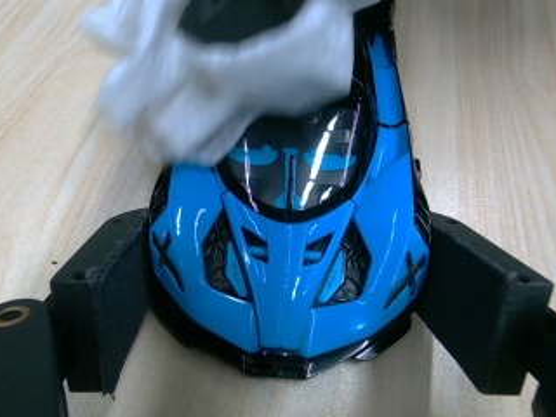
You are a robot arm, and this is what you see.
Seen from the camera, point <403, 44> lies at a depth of 15.9 centimetres.
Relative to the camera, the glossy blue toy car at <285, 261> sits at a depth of 7.7 centimetres.
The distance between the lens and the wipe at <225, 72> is 6.8 centimetres.
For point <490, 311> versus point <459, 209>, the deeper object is point <459, 209>.
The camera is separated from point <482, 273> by 6.9 centimetres.
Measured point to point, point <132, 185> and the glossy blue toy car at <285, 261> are 6.5 centimetres apart.
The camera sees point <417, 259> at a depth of 8.0 centimetres.
